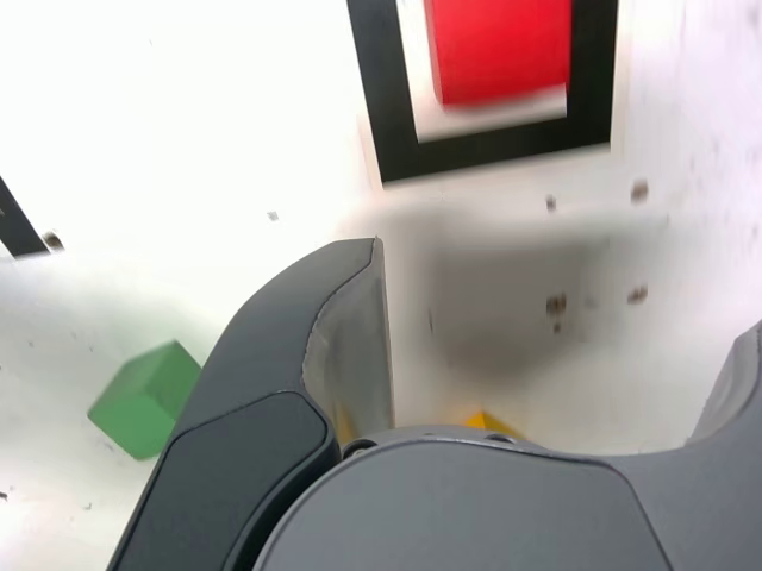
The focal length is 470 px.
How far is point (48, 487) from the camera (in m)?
0.327
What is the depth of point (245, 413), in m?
0.072
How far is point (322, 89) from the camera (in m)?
0.187
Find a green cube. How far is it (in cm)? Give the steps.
Location: (138, 409)
Opposite edges: (116, 442), (184, 350)
Apparent size = √((184 − 116)² + (442 − 350)²) = 114 px
Actual size ≈ 5.7 cm
Depth = focal length × actual size ÷ apparent size = 470 × 5.7 ÷ 114 = 23.5 cm
